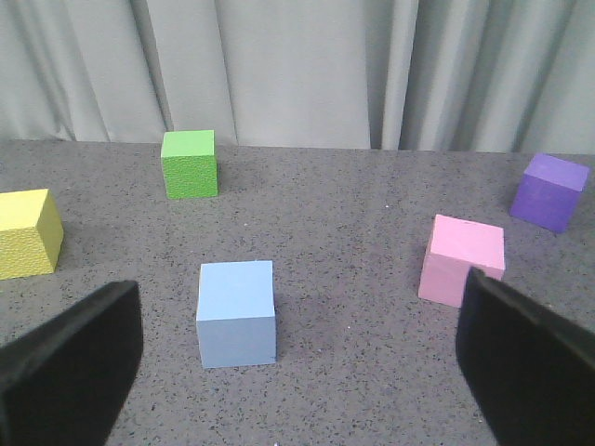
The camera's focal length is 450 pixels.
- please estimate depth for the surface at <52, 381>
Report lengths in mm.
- around 67 mm
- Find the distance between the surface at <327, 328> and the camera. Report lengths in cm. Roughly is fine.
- around 41 cm
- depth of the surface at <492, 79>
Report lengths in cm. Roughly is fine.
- around 64 cm
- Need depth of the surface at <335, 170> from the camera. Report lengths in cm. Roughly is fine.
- around 62 cm
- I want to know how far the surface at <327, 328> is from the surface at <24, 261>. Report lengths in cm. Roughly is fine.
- around 29 cm
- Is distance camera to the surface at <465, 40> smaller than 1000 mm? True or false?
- true
